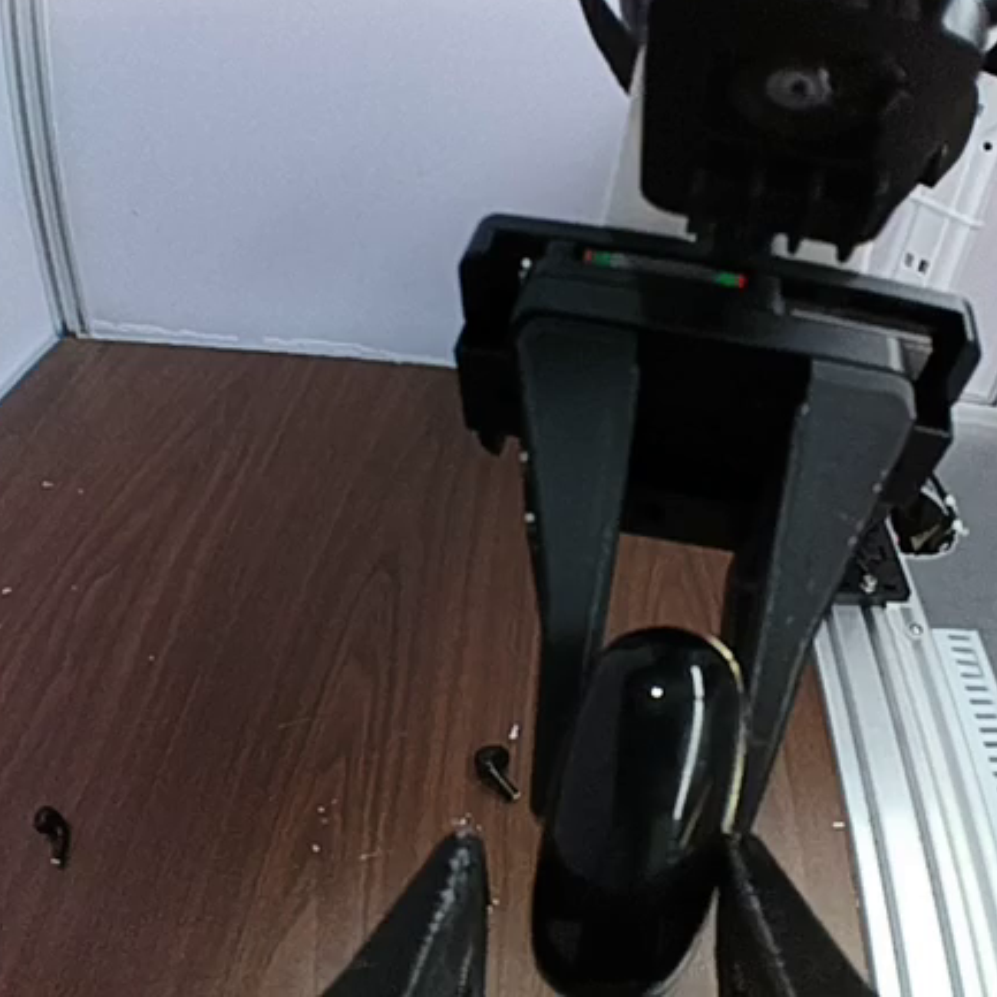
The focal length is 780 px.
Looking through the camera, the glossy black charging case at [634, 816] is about 3.5 inches away.
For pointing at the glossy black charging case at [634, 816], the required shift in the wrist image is up.
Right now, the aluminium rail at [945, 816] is 14.8 inches from the gripper tips.
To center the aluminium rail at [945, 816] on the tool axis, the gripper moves 7.7 inches right and 9.8 inches down.
